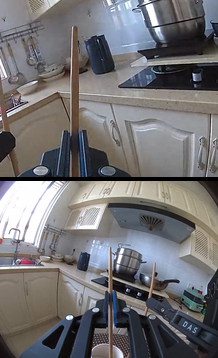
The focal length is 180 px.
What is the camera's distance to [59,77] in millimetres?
1413

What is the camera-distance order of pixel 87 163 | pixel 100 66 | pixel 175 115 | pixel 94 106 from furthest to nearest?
pixel 100 66 > pixel 94 106 > pixel 175 115 > pixel 87 163

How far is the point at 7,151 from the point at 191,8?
702 mm

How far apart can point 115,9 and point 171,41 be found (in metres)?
0.706

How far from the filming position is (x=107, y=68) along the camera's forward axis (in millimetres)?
1088

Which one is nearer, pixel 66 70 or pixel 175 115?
pixel 175 115

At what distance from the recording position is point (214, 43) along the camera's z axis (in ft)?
2.222

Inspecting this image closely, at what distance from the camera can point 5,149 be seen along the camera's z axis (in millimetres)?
129

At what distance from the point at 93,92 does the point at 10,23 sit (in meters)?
1.069

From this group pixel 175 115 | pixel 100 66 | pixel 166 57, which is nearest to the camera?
pixel 175 115

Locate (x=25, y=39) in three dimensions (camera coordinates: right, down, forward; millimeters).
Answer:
(-705, -432, 1407)

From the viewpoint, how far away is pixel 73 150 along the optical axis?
0.113m

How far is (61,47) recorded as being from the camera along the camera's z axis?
5.411 ft

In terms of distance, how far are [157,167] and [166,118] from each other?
0.858 feet

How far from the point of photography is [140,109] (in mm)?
634

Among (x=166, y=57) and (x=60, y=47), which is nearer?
(x=166, y=57)

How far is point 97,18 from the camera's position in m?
1.381

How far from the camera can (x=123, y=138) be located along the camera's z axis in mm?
775

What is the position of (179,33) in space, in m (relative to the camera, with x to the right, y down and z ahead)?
(0.276, -0.207, 0.636)

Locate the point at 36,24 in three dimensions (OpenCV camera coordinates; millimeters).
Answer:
(-638, -589, 1460)

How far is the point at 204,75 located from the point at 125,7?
814mm

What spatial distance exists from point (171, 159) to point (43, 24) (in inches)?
58.43

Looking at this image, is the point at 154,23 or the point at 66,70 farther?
the point at 66,70
